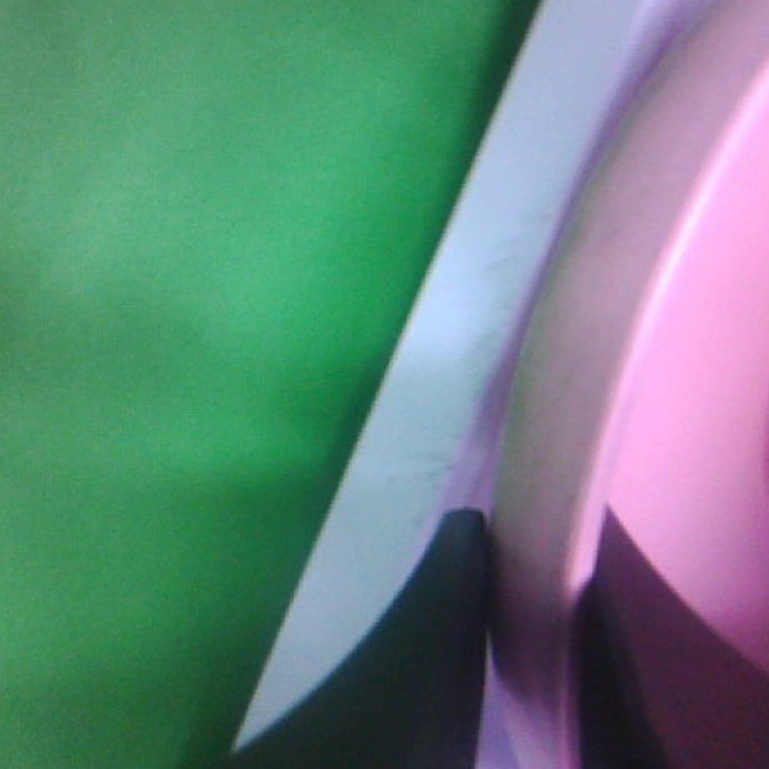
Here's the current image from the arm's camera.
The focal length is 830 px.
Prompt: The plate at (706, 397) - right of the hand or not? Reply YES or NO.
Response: YES

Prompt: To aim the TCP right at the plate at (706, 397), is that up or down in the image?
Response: Go up to aim at the plate at (706, 397).

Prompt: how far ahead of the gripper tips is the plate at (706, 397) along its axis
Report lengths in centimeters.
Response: Looks like 2.7 centimetres.

